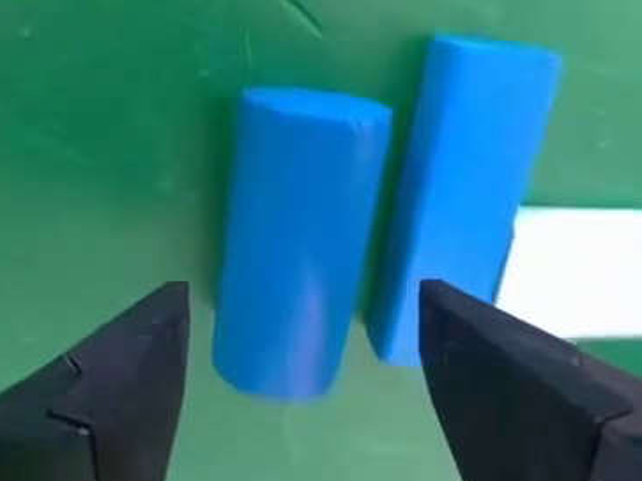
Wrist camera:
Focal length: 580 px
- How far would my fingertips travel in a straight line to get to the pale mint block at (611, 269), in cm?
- My estimate: 8.3 cm.
